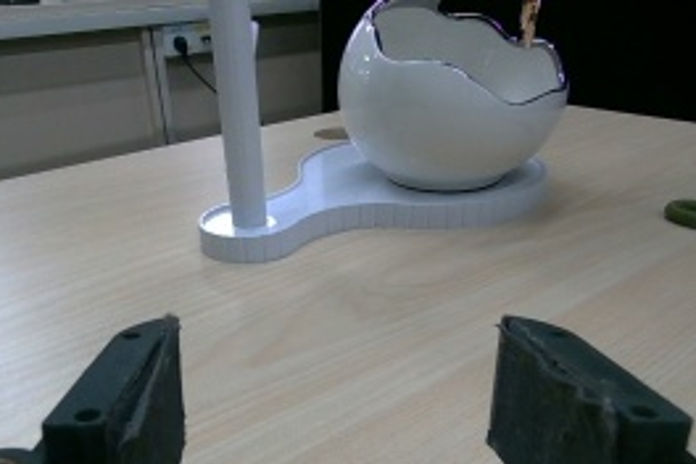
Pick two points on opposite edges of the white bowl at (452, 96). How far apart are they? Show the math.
Physical size ≈ 12.3 cm
Edges: (343, 63), (545, 140)
Size in the image = √((545 − 343)² + (140 − 63)²) = 216 px
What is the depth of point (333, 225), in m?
0.333
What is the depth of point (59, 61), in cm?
135.0
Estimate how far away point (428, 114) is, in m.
0.302
